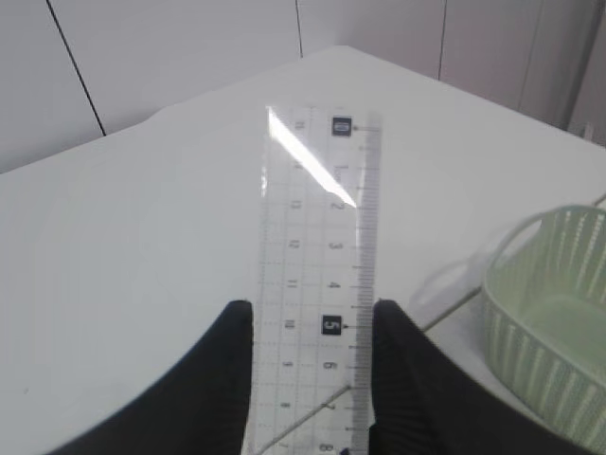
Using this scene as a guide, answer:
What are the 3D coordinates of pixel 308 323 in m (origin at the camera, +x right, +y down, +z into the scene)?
(0.001, 0.028, 0.118)

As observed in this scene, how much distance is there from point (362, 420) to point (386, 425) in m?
0.02

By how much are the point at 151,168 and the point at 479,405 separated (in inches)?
25.67

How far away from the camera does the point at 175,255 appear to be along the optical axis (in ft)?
1.72

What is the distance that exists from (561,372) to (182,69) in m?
0.71

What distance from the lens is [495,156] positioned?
0.61 metres

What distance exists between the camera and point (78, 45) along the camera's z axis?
68.8 cm

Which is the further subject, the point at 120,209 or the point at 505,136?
the point at 505,136

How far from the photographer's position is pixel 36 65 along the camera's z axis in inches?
26.38

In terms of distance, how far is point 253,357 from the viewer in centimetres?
11.5

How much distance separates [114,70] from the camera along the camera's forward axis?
2.409 ft

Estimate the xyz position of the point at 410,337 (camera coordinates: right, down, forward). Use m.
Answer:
(0.022, 0.026, 0.097)

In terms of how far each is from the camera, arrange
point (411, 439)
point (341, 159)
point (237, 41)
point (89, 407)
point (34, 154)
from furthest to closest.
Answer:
point (237, 41)
point (34, 154)
point (89, 407)
point (341, 159)
point (411, 439)

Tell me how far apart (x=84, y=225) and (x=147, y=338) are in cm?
21.5

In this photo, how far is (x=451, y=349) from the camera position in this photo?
1.327 feet

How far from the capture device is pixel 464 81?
1268 millimetres

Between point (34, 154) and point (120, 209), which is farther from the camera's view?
point (34, 154)
